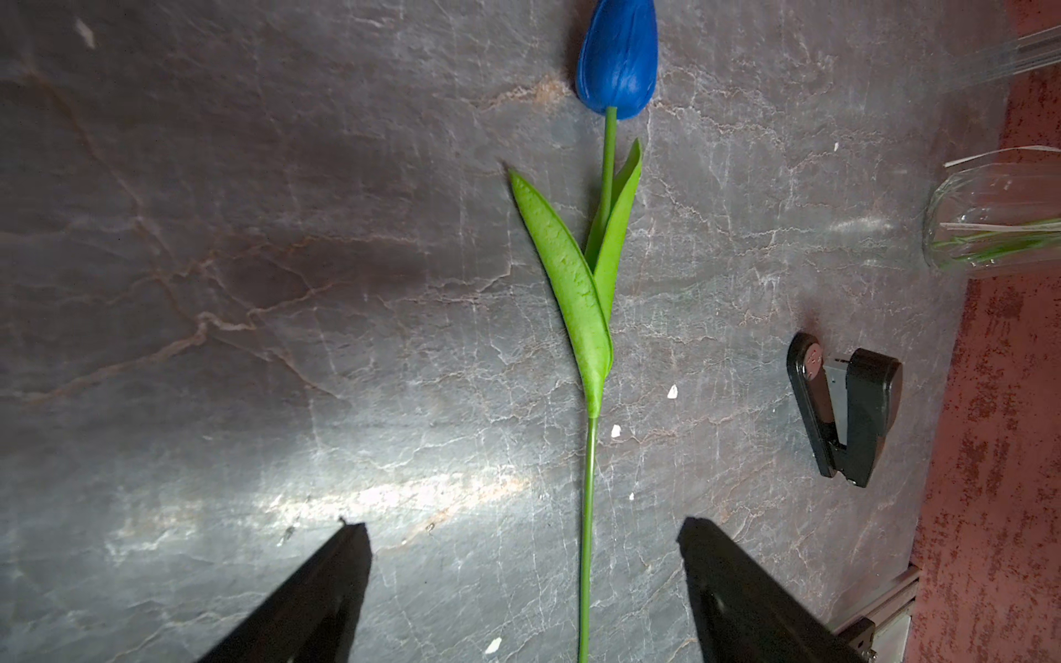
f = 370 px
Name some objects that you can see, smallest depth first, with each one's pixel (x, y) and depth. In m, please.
1. blue artificial tulip: [618, 61]; 0.149 m
2. black stapler: [848, 407]; 0.287 m

